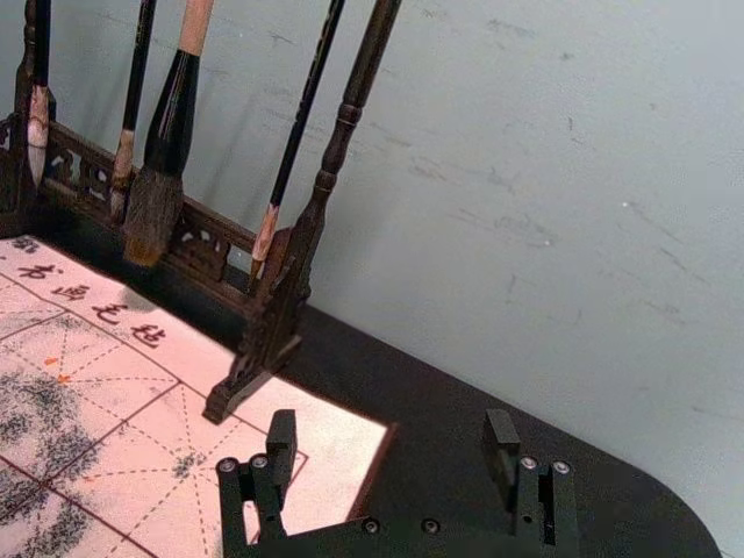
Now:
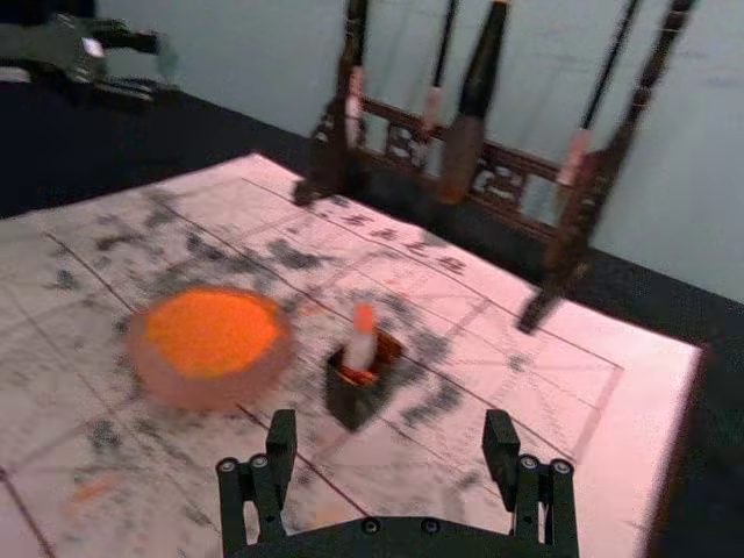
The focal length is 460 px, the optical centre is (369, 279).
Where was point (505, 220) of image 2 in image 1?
[206, 289]
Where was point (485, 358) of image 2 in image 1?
[144, 464]
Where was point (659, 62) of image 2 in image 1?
[342, 149]
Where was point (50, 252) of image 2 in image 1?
out of view
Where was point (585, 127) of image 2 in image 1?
[275, 202]
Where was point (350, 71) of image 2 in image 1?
[32, 90]
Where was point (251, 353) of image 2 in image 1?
out of view
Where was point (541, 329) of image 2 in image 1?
[232, 415]
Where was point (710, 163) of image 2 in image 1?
[416, 243]
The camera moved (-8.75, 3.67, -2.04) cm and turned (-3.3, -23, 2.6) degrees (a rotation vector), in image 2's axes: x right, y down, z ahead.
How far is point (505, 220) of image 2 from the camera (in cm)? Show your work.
In image 1: (206, 289)
Lens distortion: small
Without the rotation = (206, 289) rotated by (3.3, 23, -2.6) degrees = (397, 265)
Disparity in x = 397 − 505 = -108 px
Pixels from centre = 397 − 369 = 28 px
Depth = (focal length × move right − pixels from centre × move ahead) / disparity = (460 × (-8.75) − 28 × (-2.04)) / (-108) = (-4025 − (-57.12)) / (-108) = -3967.88 / (-108) = 36.7 cm
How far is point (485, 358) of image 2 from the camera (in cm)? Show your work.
In image 1: (144, 464)
Lens distortion: small
Without the rotation = (144, 464) rotated by (3.3, 23, -2.6) degrees = (353, 422)
Disparity in x = 353 − 485 = -132 px
Pixels from centre = 353 − 369 = -16 px
Depth = (focal length × move right − pixels from centre × move ahead) / disparity = (460 × (-8.75) − (-16) × (-2.04)) / (-132) = (-4025 − 32.64) / (-132) = -4057.64 / (-132) = 30.7 cm
